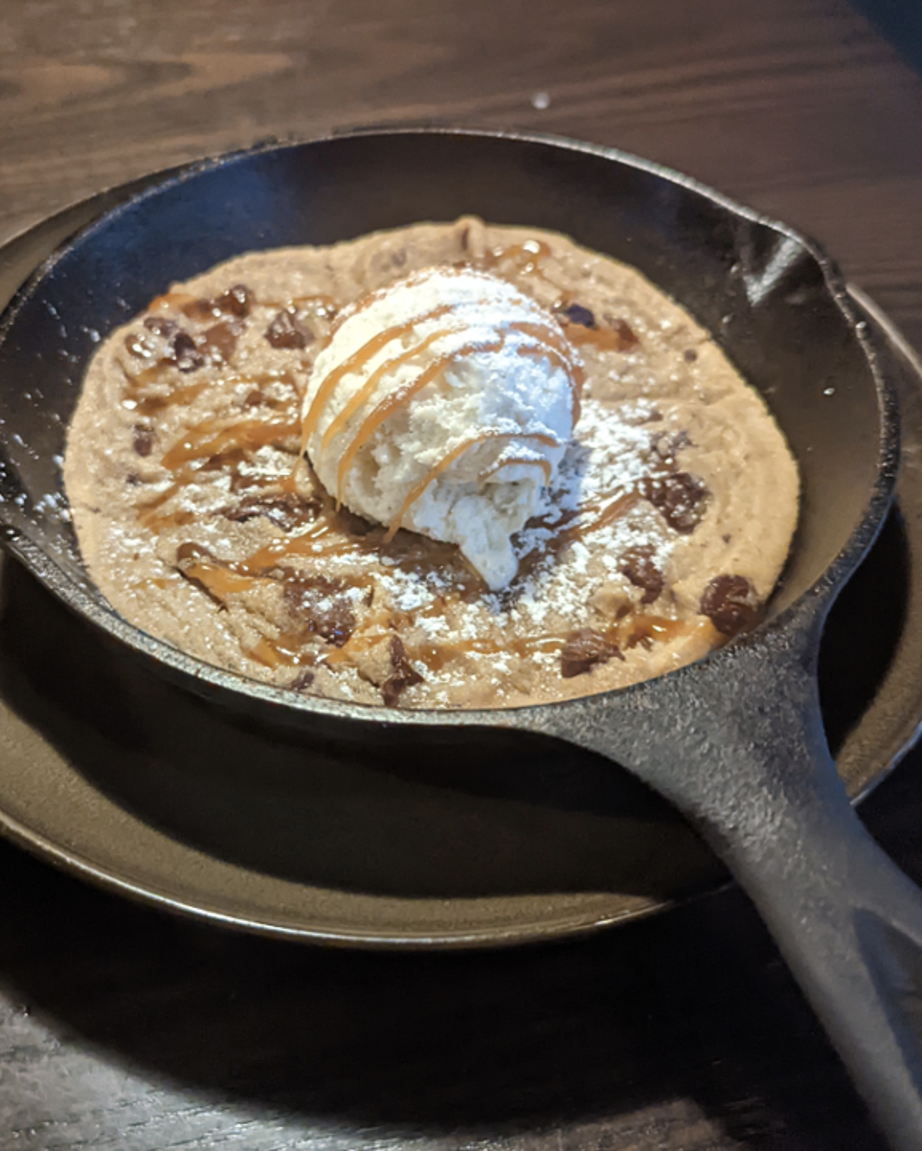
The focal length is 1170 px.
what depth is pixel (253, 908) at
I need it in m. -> roughly 0.172 m
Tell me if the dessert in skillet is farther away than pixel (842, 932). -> yes
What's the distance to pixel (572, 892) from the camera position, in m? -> roughly 0.174 m
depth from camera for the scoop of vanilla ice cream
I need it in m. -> roughly 0.217 m
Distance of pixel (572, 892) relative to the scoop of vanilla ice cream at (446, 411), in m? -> roughly 0.091 m
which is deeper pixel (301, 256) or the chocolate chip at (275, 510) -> pixel (301, 256)
